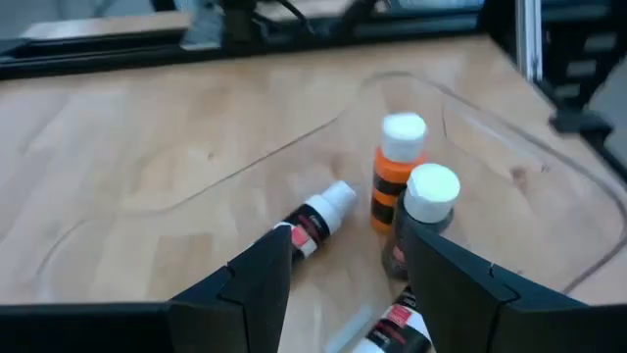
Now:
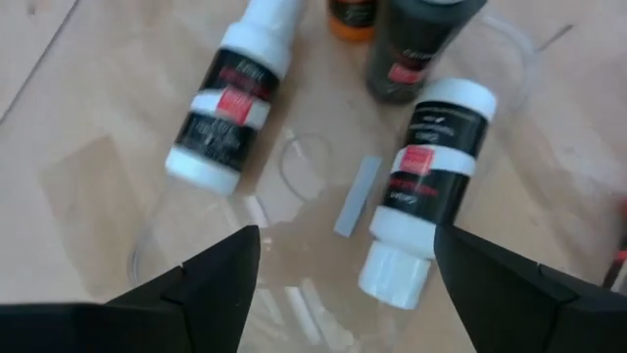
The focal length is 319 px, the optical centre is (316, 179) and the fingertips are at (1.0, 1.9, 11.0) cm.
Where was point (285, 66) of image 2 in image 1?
[336, 227]
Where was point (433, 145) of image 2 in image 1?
[412, 309]
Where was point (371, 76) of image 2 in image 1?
[386, 255]
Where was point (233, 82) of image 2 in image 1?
[303, 224]
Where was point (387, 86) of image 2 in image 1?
[392, 262]
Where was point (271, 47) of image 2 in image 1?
[332, 214]
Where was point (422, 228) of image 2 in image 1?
out of view
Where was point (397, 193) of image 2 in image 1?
[379, 332]
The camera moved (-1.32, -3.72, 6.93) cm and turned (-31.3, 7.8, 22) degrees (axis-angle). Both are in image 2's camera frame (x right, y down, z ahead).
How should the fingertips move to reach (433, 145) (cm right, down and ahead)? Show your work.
In image 1: (412, 309)
Lens distortion: small
With the camera's turn undone = (412, 309) rotated by (31.3, -7.8, -22) degrees = (370, 96)
Parallax in x = 370 - 433 = -63 px
Pixels from centre = 370 - 316 = 54 px
Depth = (focal length * move right - pixels from centre * move ahead) / parallax = (319 * (-1.32) - 54 * 6.93) / (-63) = (-421.08 - 374.22) / (-63) = -795.3 / (-63) = 12.6 cm
Right of the camera = (x - centre x) * depth / focal length = (433 - 316) * 12.6 / 319 = 4.6 cm
Down from the camera = (y - centre y) * depth / focal length = (145 - 179) * 12.6 / 319 = -1.3 cm
From the fingertips = (right, down, depth) - fingertips = (4.6, -1.3, 12.6) - (1.0, 1.9, 11.0) = (3.6, -3.2, 1.6) cm
Between the fingers? no
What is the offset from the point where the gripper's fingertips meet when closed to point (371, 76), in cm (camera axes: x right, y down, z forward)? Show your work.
In image 1: (386, 255)
Lens distortion: small
With the camera's turn undone = (386, 255) rotated by (31.3, -7.8, -22) degrees = (333, 56)
Parallax in x = 333 - 371 = -38 px
Pixels from centre = 333 - 316 = 17 px
Depth = (focal length * move right - pixels from centre * move ahead) / parallax = (319 * (-1.32) - 17 * 6.93) / (-38) = (-421.08 - 117.81) / (-38) = -538.89 / (-38) = 14.2 cm
Right of the camera = (x - centre x) * depth / focal length = (371 - 316) * 14.2 / 319 = 2.4 cm
Down from the camera = (y - centre y) * depth / focal length = (76 - 179) * 14.2 / 319 = -4.6 cm
From the fingertips = (right, down, depth) - fingertips = (2.4, -4.6, 14.2) - (1.0, 1.9, 11.0) = (1.4, -6.5, 3.2) cm
Between the fingers? no
